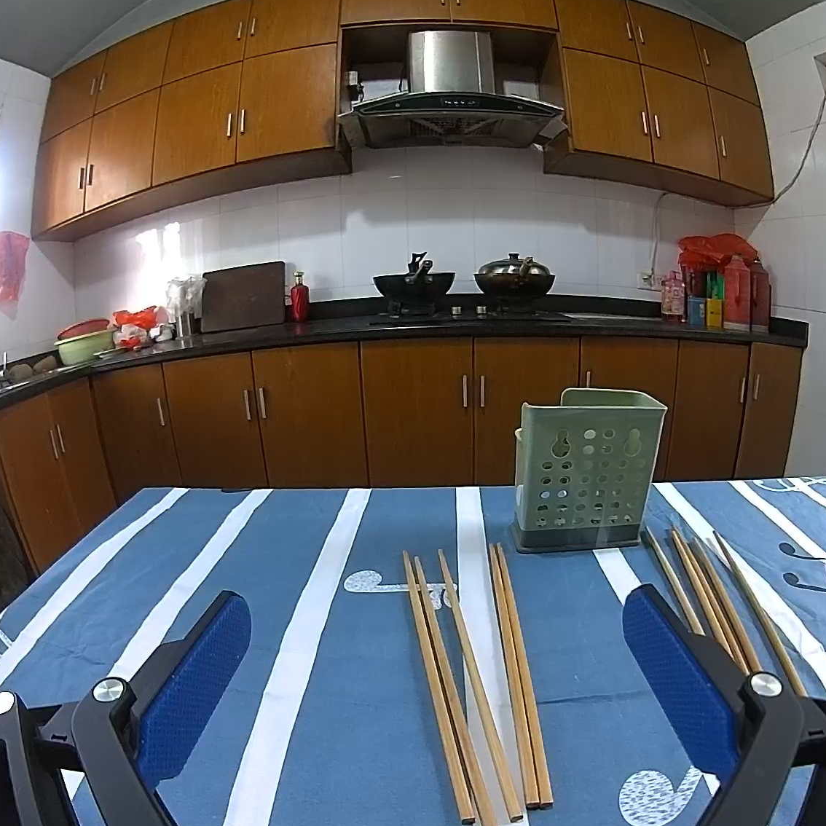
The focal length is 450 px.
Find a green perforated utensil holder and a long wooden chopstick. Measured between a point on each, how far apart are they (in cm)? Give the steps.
Green perforated utensil holder: pixel (585, 454), depth ~ 37.2 cm
Long wooden chopstick: pixel (509, 593), depth ~ 34.6 cm
Difference across the image ~ 13.1 cm
Depth difference = 37.2 - 34.6 = 2.6 cm
Distance = sqrt(difference across the image**2 + depth difference**2) = sqrt(13.1**2 + 2.6**2) = 13.4 cm
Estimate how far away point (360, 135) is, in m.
1.47
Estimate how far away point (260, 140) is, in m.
1.29
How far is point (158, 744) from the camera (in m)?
0.06
